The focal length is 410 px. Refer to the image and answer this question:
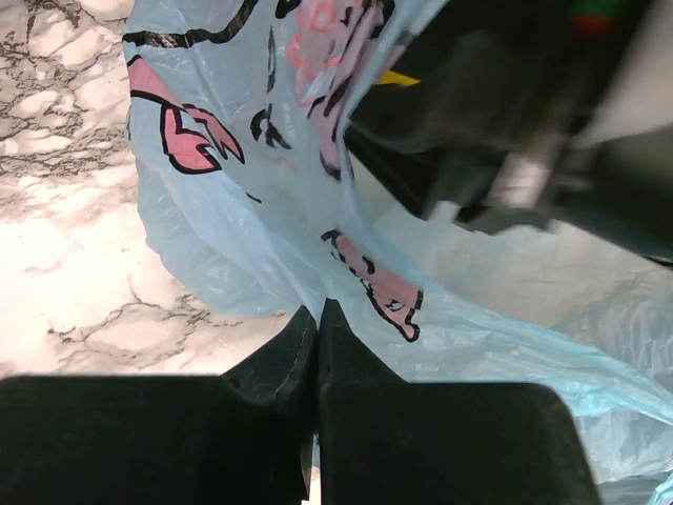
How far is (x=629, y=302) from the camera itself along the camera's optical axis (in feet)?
1.064

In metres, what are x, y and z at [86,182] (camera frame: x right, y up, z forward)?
(-0.149, 0.044, 0.241)

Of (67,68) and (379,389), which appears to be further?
(67,68)

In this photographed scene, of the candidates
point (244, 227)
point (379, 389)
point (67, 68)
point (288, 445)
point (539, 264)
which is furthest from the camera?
point (539, 264)

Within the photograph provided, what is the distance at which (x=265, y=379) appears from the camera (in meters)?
0.078

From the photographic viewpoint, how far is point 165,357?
0.261 meters

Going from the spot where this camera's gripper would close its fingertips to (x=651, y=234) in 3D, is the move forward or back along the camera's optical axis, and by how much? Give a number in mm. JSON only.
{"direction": "back", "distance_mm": 43}

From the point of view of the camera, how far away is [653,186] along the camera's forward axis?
98 millimetres

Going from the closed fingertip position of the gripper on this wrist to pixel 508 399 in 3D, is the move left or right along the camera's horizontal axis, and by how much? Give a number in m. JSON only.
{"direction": "right", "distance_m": 0.020}

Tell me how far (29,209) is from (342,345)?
23.2 centimetres

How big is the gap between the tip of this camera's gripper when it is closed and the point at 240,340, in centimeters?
13.8

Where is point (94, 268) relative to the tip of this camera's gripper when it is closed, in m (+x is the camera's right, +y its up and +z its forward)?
(-0.142, 0.012, 0.098)

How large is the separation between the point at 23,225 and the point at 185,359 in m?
0.122

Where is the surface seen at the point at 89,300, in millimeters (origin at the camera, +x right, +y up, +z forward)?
(-152, -26, 249)

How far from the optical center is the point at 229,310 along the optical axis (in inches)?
10.44

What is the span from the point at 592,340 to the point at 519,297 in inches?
2.85

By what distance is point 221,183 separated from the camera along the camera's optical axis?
151 millimetres

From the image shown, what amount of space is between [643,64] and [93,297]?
10.90 inches

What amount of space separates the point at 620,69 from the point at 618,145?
0.017 meters

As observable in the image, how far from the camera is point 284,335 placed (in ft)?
0.352

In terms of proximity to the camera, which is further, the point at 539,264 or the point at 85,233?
the point at 539,264

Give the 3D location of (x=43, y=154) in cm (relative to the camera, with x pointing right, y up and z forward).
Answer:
(-17.1, 6.0, 23.5)

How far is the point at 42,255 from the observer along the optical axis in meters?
0.241

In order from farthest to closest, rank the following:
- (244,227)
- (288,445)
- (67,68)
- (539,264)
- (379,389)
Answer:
(539,264)
(67,68)
(244,227)
(288,445)
(379,389)

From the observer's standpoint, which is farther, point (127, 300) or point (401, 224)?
point (401, 224)

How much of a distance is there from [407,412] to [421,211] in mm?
137

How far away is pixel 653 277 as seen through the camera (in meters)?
0.327
